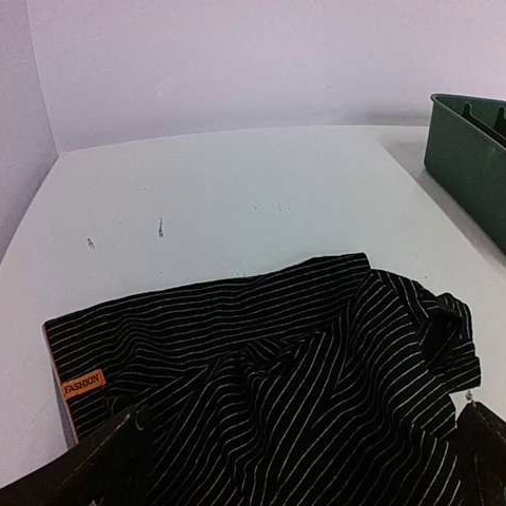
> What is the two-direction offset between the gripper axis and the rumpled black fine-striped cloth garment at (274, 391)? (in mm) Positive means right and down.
-14, 42
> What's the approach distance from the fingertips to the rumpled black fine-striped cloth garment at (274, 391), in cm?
5.3
